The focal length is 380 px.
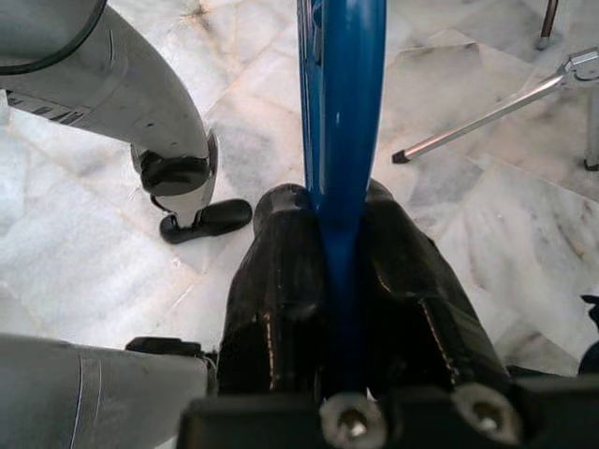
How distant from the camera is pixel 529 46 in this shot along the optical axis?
101.6 centimetres

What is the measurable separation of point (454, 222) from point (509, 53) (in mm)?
525

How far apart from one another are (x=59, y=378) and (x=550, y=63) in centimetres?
123.6

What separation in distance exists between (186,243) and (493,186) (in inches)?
28.02

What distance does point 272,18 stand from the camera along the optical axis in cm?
103.7

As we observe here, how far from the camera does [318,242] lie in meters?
0.067

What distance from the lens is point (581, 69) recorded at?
61.1 centimetres

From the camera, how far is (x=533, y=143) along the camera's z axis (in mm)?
923

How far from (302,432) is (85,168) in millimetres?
968

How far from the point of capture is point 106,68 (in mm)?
275

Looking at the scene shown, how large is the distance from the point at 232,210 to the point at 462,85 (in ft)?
2.207

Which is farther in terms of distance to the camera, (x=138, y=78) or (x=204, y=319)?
(x=204, y=319)

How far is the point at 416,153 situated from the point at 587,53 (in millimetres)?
342

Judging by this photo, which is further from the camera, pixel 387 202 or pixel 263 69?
pixel 263 69

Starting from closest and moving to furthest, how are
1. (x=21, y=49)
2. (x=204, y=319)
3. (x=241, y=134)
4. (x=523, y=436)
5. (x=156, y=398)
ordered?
(x=523, y=436) < (x=21, y=49) < (x=156, y=398) < (x=204, y=319) < (x=241, y=134)

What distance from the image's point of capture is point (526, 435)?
5.4cm

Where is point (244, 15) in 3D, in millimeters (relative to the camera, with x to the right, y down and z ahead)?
(-148, -560, 1042)

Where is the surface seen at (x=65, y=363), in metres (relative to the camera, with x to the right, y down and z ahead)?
(-0.133, 0.084, 0.216)

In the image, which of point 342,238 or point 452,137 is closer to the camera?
point 342,238

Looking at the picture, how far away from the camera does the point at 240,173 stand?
875 mm

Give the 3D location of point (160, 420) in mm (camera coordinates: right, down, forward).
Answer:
(-102, 151, 279)

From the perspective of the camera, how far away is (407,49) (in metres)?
1.007

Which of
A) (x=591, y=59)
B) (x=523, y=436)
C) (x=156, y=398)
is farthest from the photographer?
(x=591, y=59)
